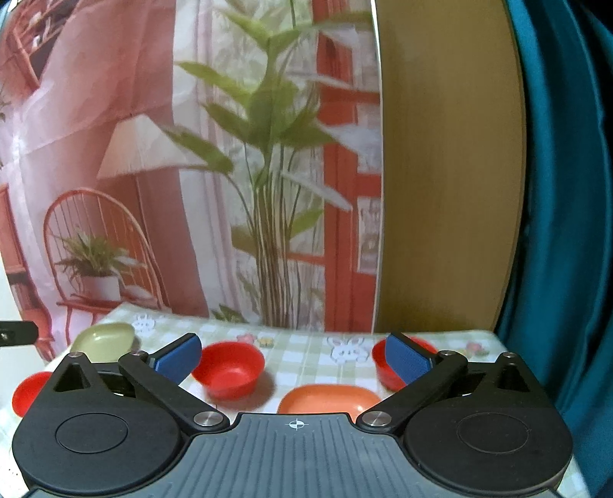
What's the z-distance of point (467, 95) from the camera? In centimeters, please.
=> 40.8cm.
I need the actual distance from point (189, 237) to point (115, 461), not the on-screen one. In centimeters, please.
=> 60.4cm.
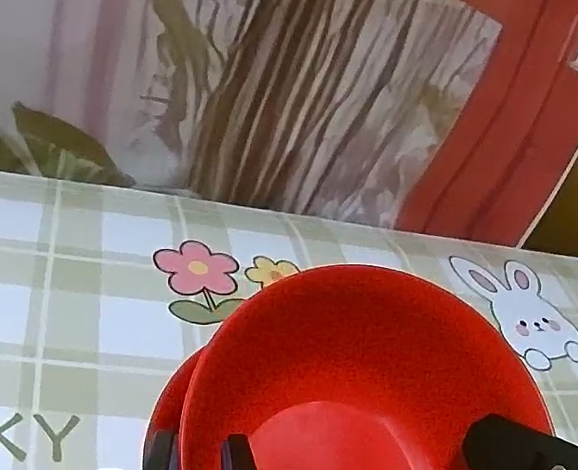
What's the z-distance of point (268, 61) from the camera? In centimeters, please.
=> 34.8cm.
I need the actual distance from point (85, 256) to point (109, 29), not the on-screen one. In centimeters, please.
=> 11.9cm.
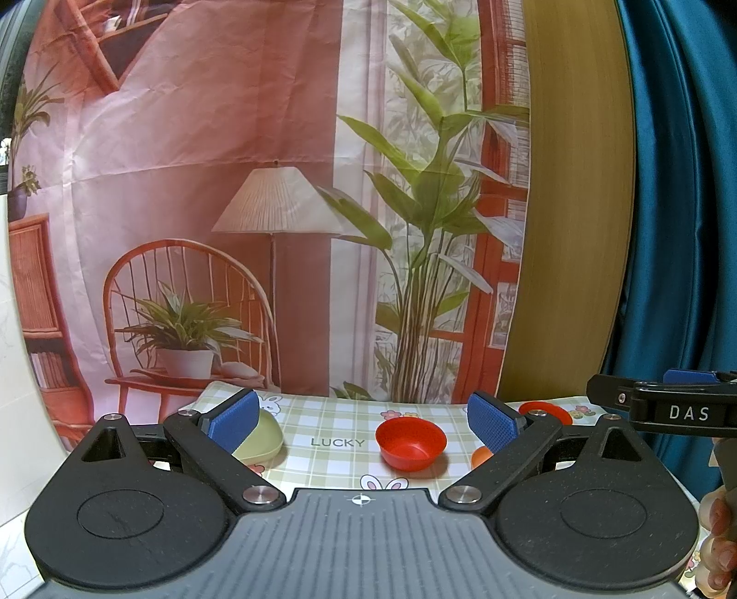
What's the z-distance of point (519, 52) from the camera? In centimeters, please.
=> 52.2cm.
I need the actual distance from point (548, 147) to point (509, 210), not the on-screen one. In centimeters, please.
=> 18.6cm.
